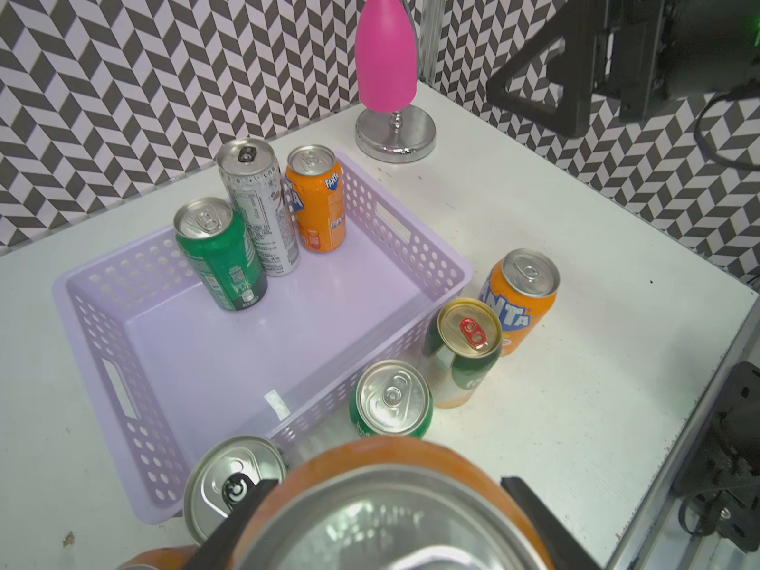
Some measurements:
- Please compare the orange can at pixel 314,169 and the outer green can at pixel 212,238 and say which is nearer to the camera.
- the outer green can
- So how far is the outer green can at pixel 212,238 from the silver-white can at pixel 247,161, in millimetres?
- 80 millimetres
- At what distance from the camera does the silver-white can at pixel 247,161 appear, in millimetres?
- 313 millimetres
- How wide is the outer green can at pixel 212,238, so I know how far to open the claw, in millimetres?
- 62 millimetres
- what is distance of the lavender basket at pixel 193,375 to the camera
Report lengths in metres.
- 0.355 metres
